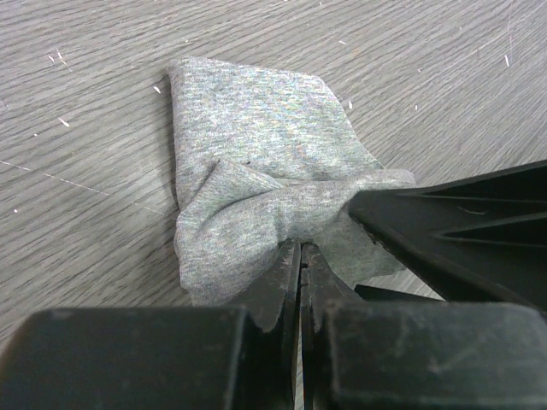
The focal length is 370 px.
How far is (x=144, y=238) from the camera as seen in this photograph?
14.1 cm

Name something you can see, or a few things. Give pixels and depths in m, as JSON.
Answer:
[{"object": "desk", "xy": [46, 214], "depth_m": 0.128}, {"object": "grey underwear", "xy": [259, 145], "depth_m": 0.157}]

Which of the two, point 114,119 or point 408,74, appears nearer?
point 114,119

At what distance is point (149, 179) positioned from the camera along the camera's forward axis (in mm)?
143

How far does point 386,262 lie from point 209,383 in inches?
5.29

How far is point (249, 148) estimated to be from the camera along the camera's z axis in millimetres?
155

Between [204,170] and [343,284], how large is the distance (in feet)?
0.243

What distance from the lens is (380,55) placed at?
20.1 centimetres

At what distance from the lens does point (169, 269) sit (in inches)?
5.67

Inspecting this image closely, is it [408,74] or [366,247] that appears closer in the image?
[366,247]

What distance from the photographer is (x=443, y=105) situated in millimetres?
222

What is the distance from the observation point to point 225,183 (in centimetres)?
14.2

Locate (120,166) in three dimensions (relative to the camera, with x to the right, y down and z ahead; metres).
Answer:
(-0.055, -0.014, 0.139)

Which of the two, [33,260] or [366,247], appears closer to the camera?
[33,260]

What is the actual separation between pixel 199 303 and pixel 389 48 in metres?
0.169

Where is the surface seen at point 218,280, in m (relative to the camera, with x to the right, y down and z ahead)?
(-0.019, 0.027, 0.133)

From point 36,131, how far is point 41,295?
5.4 cm

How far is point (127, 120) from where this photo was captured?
0.141 metres
